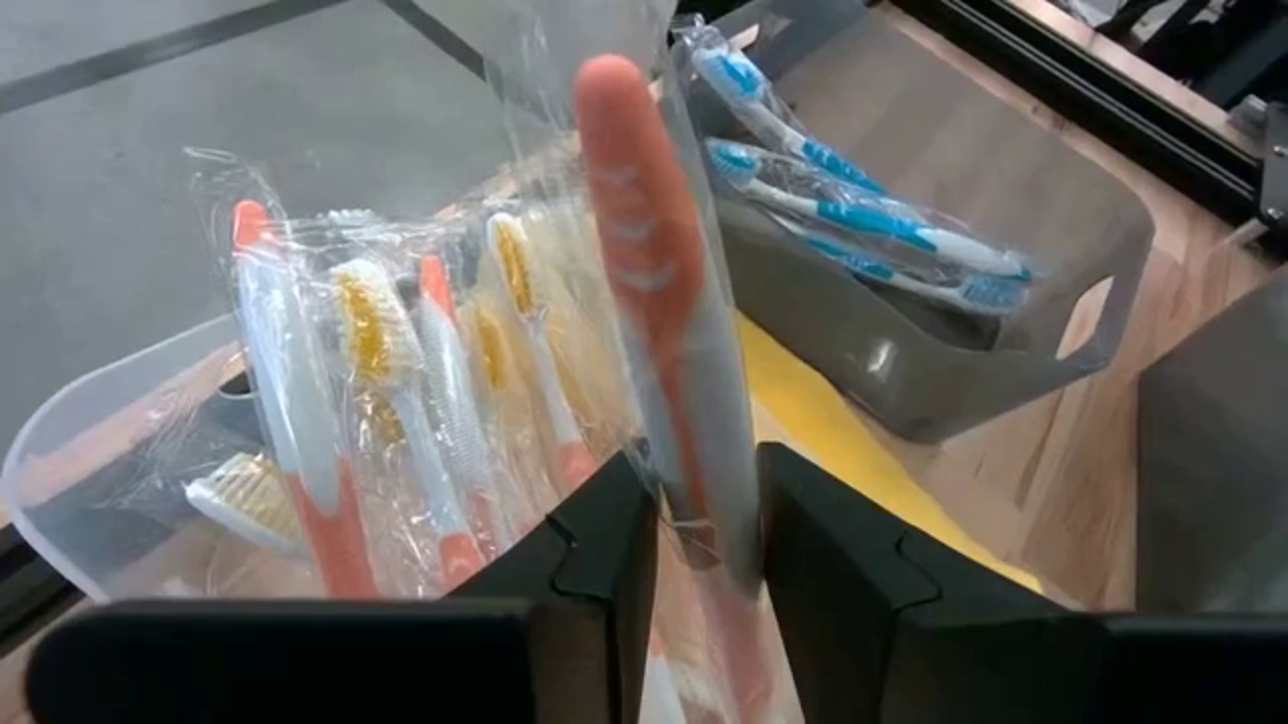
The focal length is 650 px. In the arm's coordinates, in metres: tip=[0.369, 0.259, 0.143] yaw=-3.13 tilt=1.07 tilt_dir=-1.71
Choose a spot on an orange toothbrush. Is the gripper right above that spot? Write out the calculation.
Orange toothbrush: at (655, 240)
Going straight down, the gripper lands at: (708, 481)
Offset right in the picture ≈ -0.020 m
Offset up in the picture ≈ 0.007 m
Picture right, in the arm's axes = (cos(yaw), sin(yaw)) = (cos(-3.13), sin(-3.13)) = (-1.000, -0.012)
Picture up, in the arm's axes = (-sin(yaw), cos(yaw)) = (0.012, -1.000)
Move = offset right × picture right + offset up × picture up = -0.020 × (-1.000, -0.012) + 0.007 × (0.012, -1.000) = (0.020, -0.007) m
New position = tip + move = (0.369, 0.259) + (0.020, -0.007) = (0.389, 0.252) m
Length of the move = √(0.020² + (-0.007)²) = 0.021 m
Lined up (within 0.02 m)? 0.021 ≥ 0.02, so no
